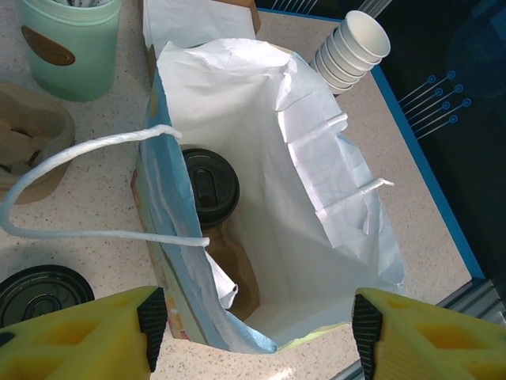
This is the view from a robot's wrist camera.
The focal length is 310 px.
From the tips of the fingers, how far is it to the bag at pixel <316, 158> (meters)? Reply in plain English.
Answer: The bag at pixel <316, 158> is located 0.188 m from the end effector's fingertips.
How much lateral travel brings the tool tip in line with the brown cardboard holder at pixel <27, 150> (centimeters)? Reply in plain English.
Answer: Lining my fingers up with the brown cardboard holder at pixel <27, 150> takes a sideways move of 25.2 cm to the left.
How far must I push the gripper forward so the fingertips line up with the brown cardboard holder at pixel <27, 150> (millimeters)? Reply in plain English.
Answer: The brown cardboard holder at pixel <27, 150> lies ahead of the gripper tips, along the gripper axis, by 242 mm.
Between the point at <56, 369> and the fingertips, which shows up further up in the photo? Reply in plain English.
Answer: The fingertips are further up in the photo.
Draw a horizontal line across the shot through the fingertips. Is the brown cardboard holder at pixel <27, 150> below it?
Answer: No.
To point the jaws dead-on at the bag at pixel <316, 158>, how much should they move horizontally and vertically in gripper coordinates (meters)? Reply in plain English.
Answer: To center the bag at pixel <316, 158> on the tool axis, the gripper moves 0.050 m to the right and 0.023 m down.
